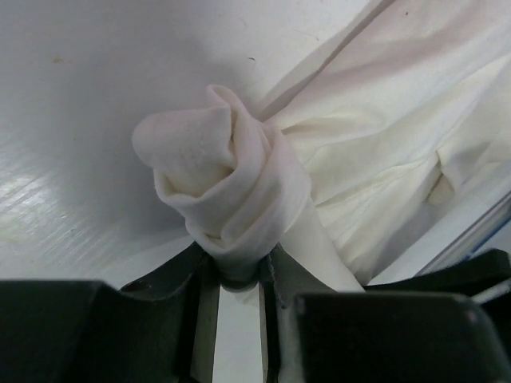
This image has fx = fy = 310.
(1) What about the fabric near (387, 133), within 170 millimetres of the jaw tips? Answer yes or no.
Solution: yes
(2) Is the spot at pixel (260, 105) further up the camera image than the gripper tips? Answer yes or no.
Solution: yes
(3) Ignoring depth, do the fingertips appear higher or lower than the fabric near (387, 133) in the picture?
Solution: lower
